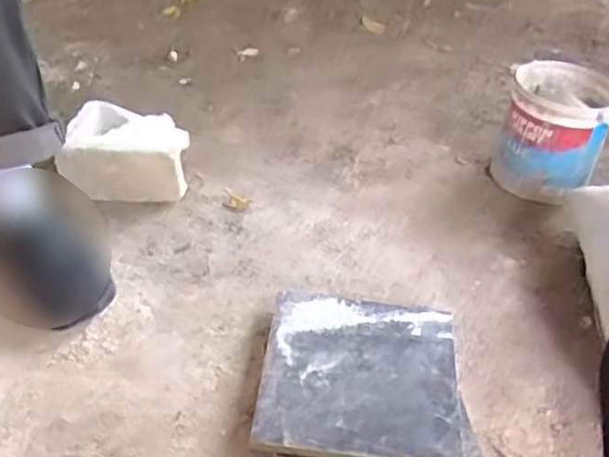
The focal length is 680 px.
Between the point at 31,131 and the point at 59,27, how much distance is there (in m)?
0.788

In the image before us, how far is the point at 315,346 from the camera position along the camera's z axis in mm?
885

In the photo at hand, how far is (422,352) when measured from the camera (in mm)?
895

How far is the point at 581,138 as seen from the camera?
1.139m

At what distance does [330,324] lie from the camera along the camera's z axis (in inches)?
35.99

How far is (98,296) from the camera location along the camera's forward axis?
3.179ft

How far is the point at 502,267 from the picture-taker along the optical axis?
1045 millimetres

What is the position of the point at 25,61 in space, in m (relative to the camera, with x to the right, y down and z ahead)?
(-0.325, -0.195, 0.807)

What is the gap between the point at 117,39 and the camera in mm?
1552

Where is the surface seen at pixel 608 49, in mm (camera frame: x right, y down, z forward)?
(768, -451, 1703)

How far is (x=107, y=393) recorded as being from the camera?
0.841 meters

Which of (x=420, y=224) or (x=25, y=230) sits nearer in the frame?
(x=25, y=230)

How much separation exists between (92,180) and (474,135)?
0.701 metres

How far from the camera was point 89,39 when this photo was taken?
5.076 feet

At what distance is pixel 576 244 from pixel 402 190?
0.972ft

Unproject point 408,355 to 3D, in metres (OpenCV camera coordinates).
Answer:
(0.137, 0.166, 0.889)

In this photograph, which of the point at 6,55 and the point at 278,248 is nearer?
the point at 6,55

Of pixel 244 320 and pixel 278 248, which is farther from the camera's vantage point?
pixel 278 248

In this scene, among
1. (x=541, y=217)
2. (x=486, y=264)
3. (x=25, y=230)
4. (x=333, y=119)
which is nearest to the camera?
(x=25, y=230)

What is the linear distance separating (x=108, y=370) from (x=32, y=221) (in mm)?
236

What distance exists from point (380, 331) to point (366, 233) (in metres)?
0.226

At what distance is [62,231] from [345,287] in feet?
1.333

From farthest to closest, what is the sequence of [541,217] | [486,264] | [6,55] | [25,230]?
[541,217] > [486,264] > [25,230] > [6,55]
